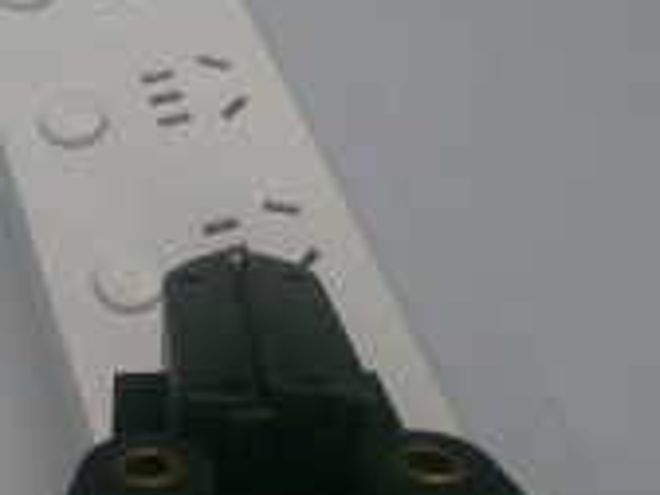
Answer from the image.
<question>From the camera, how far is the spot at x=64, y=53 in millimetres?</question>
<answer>about 192 mm</answer>
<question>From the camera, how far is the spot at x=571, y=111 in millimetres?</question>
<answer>about 262 mm</answer>
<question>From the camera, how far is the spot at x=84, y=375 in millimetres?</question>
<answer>about 156 mm</answer>
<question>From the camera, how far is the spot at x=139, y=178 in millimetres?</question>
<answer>about 180 mm</answer>
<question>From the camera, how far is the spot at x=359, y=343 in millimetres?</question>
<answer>about 172 mm</answer>
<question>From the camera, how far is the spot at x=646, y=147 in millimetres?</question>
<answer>about 262 mm</answer>
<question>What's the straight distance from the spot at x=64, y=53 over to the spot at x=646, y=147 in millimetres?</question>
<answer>about 163 mm</answer>
